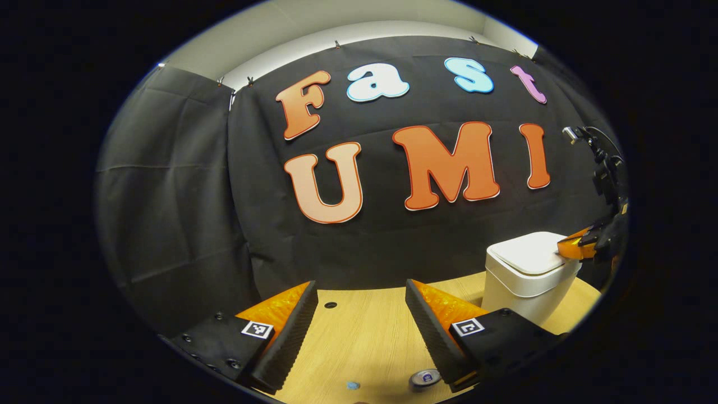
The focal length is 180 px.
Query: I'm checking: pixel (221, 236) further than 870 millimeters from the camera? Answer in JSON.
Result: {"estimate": false}
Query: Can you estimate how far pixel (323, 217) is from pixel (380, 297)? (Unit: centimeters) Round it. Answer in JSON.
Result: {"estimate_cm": 39}
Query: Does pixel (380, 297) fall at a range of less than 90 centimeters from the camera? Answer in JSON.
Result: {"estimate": true}
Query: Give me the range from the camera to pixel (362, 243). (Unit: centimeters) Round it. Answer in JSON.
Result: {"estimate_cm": 61}
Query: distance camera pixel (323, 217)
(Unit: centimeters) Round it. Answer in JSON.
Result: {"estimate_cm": 62}
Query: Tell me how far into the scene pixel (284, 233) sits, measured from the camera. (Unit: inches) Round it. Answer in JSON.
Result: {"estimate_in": 26}
